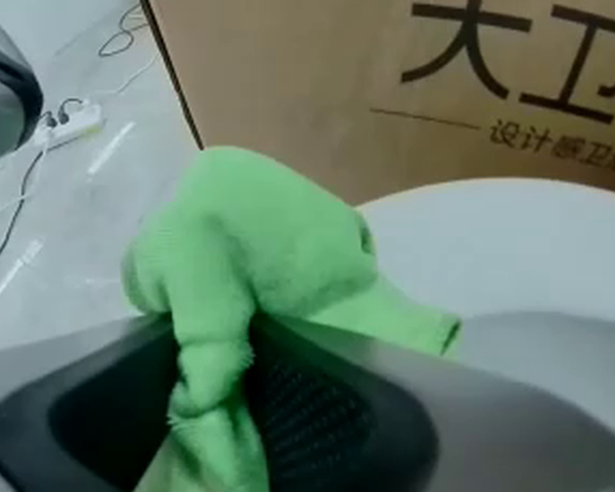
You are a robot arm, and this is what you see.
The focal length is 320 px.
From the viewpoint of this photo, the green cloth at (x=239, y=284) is 0.11 m away.
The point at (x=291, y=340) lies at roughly 0.10 m from the camera.
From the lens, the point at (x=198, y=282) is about 0.10 m away.
